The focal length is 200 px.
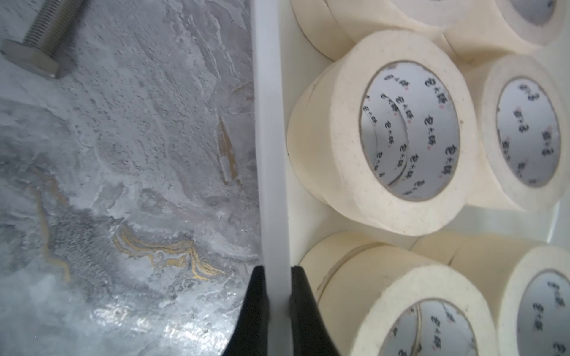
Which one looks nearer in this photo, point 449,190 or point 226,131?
point 449,190

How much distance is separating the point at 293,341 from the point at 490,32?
22.7 cm

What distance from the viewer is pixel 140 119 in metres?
0.143

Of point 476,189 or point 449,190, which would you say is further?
point 476,189

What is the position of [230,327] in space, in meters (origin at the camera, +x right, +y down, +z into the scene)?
(-0.038, 0.116, 0.153)

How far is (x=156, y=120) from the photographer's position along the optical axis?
146 mm

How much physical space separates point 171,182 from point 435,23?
201 mm

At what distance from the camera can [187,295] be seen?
0.146 meters

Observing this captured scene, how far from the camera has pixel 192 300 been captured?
0.147 metres

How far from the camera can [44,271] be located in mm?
124

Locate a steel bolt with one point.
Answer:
(38, 39)

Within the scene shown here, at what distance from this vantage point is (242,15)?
6.63 inches

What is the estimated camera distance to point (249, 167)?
16.4 centimetres

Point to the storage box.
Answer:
(268, 138)

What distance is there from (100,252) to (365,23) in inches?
8.85

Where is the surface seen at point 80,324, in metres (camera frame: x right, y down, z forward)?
(-0.128, 0.095, 0.128)

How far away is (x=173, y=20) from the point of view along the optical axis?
15.3cm

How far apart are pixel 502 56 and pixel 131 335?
320 mm
